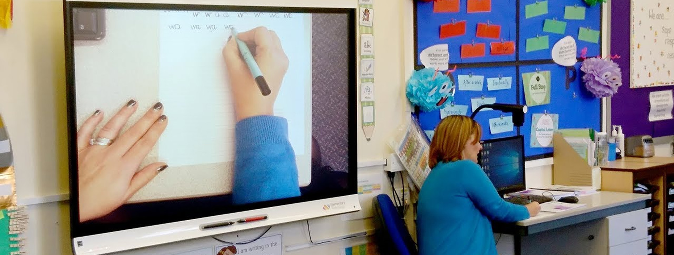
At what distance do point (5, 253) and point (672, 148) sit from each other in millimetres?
4414

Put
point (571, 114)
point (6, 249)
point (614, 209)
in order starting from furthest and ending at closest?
point (571, 114) → point (614, 209) → point (6, 249)

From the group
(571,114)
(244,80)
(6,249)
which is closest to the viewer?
(6,249)

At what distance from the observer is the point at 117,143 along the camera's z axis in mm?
2576

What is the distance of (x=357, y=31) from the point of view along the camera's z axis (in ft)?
10.7

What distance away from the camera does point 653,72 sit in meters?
4.91

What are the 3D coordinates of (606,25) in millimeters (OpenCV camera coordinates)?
(1671, -635, 4527)

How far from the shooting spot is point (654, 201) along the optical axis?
13.9 feet

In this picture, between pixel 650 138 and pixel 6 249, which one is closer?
pixel 6 249

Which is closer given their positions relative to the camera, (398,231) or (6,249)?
(6,249)

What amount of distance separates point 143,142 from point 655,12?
3.74m

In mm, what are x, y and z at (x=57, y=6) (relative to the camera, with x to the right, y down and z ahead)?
(-963, -416, 2514)

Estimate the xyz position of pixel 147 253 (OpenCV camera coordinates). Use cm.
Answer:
(-71, 47, 273)

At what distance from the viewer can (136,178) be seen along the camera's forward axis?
262 cm

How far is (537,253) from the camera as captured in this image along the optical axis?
12.9ft

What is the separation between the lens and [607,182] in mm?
4117

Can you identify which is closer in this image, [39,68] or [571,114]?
[39,68]

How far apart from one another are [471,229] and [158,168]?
1303 mm

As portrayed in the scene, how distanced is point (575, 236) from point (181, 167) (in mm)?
2145

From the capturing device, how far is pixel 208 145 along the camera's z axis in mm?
2781

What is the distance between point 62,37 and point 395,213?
1564mm

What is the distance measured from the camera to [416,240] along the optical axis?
3.44 meters

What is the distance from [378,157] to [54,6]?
61.8 inches
